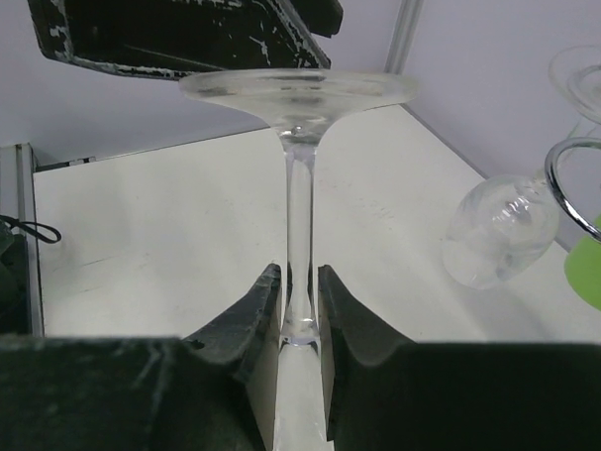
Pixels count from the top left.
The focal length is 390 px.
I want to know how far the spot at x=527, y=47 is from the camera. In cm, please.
Roughly 59.0 centimetres.

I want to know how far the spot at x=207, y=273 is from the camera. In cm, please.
Roughly 49.5 centimetres.

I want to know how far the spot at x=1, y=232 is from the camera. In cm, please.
Roughly 37.6 centimetres.

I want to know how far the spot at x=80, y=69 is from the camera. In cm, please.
Roughly 59.4 centimetres.

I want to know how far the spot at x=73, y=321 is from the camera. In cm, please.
Roughly 43.4 centimetres.

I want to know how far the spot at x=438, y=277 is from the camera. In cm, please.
Roughly 52.6 centimetres.

